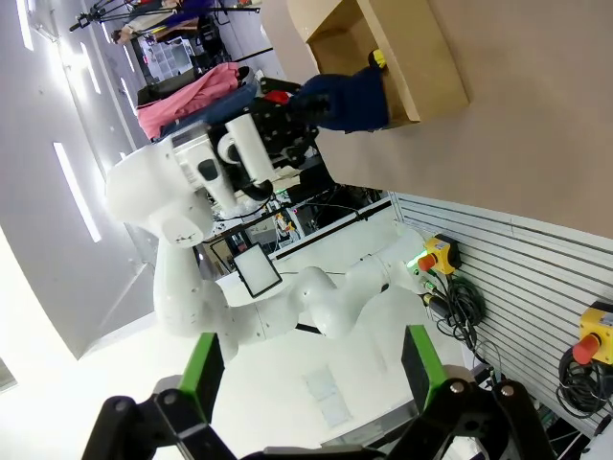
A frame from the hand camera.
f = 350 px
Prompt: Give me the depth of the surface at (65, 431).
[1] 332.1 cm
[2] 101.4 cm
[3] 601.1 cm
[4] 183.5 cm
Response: 4

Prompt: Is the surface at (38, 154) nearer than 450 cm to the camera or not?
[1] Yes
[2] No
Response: 1

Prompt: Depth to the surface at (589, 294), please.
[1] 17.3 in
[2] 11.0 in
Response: 1

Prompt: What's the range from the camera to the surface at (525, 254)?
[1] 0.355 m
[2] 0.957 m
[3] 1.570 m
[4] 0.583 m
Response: 4

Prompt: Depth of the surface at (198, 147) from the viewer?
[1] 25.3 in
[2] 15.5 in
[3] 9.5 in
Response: 2

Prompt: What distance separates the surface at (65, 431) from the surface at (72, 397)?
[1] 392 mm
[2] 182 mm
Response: 1

